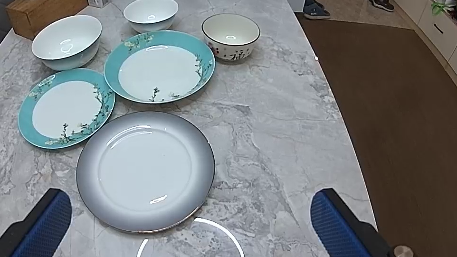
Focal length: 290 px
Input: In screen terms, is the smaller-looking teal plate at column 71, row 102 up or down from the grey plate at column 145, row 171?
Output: up
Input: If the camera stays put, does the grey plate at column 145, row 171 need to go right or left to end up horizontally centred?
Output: right
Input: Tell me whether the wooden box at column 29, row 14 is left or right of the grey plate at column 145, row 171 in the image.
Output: left
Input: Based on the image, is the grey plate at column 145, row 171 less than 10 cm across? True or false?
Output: false
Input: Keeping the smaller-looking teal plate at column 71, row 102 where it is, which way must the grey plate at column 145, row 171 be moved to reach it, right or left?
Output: left
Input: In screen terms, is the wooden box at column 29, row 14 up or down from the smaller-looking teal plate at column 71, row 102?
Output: up
